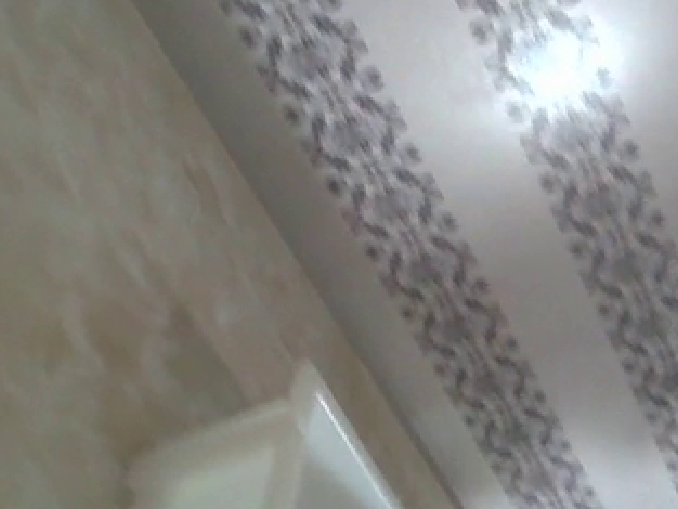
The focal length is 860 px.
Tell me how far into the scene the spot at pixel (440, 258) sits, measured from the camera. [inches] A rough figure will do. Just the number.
24
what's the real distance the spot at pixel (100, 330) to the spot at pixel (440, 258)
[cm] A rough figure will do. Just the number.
31
